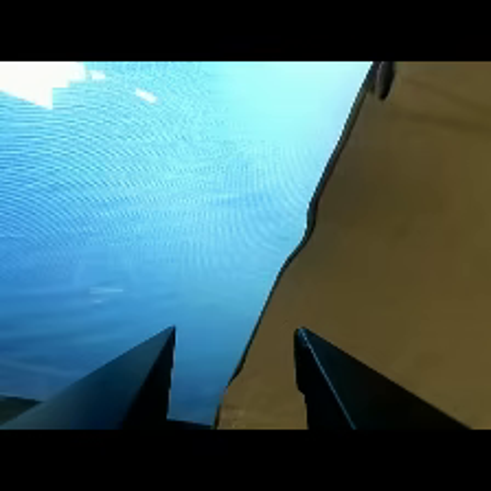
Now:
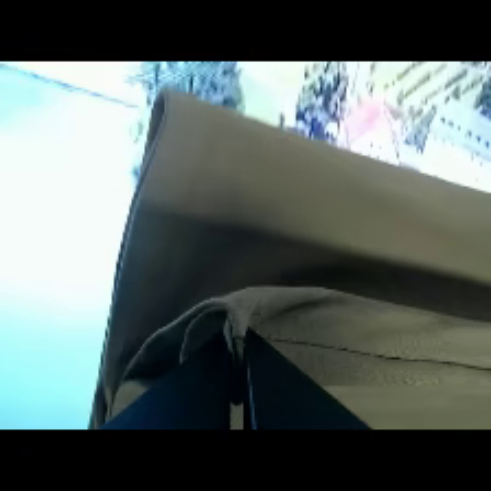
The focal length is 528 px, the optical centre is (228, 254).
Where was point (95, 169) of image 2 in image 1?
out of view
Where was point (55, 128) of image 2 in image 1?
out of view
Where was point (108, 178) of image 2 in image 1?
out of view
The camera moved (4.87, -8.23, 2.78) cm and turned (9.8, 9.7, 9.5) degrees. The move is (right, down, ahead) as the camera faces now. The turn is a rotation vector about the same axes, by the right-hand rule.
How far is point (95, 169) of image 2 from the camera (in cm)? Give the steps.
In image 1: out of view, so can't triangulate
Depth ≈ 22.3 cm
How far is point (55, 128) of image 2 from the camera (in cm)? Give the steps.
In image 1: out of view, so can't triangulate
Depth ≈ 21.3 cm
